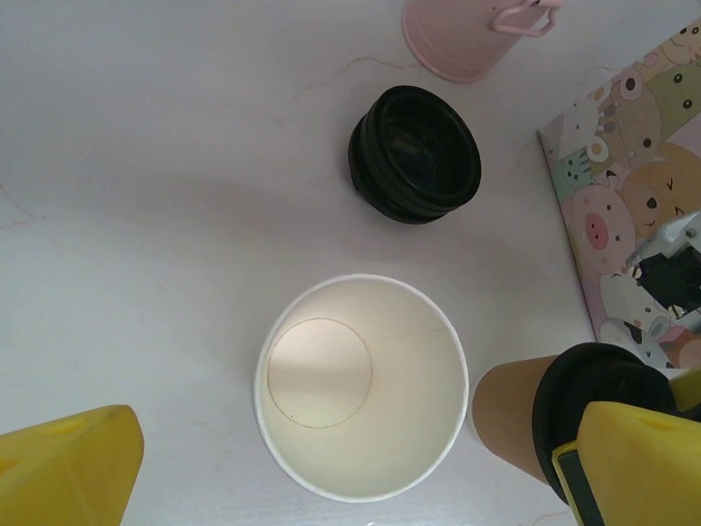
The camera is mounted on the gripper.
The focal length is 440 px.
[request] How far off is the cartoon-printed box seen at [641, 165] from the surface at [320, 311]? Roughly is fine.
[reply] They're about 0.23 m apart.
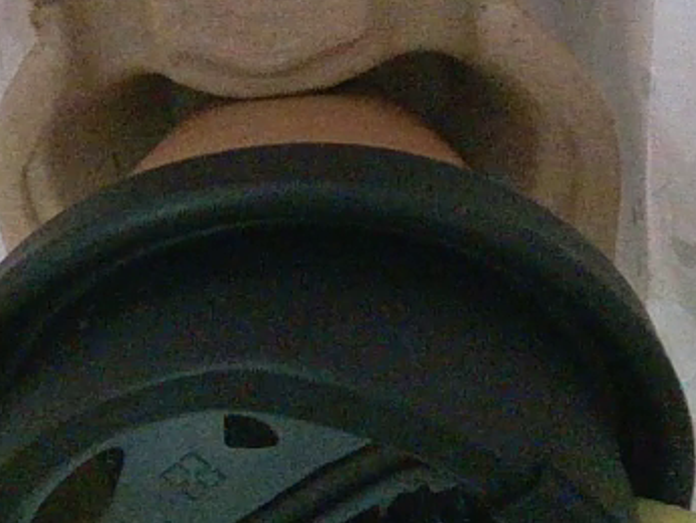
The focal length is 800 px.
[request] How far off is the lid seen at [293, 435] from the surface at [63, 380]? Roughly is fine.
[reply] They're about 0.02 m apart.
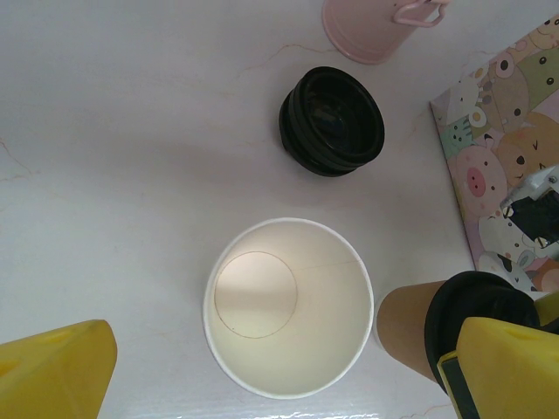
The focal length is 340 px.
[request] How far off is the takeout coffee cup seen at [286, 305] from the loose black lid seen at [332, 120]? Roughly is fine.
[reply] They're about 0.16 m apart.
